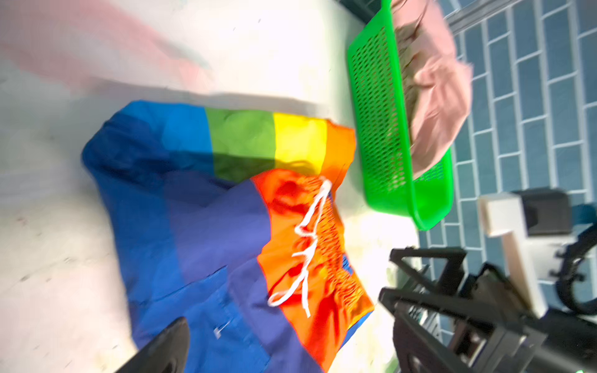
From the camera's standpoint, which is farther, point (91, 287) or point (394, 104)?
point (394, 104)

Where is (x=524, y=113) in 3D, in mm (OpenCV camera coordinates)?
(531, -188, 476)

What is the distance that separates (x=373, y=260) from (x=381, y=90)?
297 mm

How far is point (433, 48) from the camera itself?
0.278m

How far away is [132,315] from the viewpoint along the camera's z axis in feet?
0.496

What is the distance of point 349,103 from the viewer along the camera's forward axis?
395 mm

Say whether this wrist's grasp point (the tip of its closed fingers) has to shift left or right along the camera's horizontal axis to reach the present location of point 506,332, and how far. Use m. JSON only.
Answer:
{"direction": "right", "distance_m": 0.138}

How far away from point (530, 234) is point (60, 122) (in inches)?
13.27

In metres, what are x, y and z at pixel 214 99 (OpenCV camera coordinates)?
(-0.081, -0.100, 0.219)

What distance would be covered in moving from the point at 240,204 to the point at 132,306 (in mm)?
101

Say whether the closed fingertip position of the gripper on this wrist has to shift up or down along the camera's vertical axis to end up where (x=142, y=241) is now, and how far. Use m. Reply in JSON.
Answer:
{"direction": "up", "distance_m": 0.027}

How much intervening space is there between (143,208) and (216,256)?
57mm

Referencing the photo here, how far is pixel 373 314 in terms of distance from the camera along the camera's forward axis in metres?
0.418

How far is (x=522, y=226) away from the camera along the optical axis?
14.9 cm

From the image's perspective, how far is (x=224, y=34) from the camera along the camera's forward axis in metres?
0.230

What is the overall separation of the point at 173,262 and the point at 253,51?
0.789 feet

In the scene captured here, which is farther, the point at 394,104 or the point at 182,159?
the point at 394,104

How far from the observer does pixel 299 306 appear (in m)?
0.227

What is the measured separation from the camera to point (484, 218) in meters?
0.168

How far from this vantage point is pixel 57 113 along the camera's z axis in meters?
0.144

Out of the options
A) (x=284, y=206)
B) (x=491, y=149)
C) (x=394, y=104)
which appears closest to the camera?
(x=284, y=206)

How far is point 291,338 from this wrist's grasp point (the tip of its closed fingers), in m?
0.148

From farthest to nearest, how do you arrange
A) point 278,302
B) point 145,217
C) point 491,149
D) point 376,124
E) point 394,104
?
point 491,149
point 376,124
point 394,104
point 278,302
point 145,217

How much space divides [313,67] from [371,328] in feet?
1.486

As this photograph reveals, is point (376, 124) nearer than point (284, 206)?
No

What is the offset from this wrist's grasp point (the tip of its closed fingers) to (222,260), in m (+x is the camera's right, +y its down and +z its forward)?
(-0.052, -0.008, 0.066)

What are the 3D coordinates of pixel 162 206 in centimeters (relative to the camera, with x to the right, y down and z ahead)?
(-8.6, 0.3, 14.0)
